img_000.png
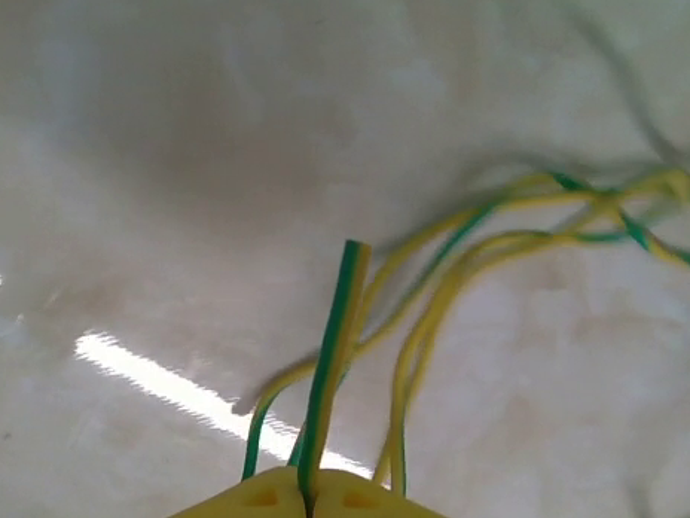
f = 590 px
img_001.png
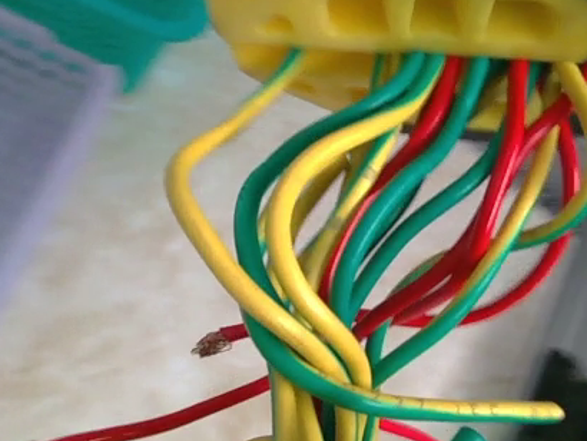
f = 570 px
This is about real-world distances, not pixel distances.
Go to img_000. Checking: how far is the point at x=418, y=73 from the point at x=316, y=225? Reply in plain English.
About 40 millimeters apart.
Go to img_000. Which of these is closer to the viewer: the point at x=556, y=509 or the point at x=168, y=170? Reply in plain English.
The point at x=168, y=170, it seems.
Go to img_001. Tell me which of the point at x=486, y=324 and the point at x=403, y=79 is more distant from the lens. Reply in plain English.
The point at x=486, y=324, I'd say.
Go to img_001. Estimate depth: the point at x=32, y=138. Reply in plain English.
The depth is 388 millimeters.
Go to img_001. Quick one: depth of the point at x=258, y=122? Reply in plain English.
It's about 476 millimeters away.
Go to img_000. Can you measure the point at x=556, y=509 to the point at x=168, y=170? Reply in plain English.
The distance is about 153 millimeters.
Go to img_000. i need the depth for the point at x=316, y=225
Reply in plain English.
It's about 137 millimeters away.
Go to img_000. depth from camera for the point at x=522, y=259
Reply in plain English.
About 151 millimeters.
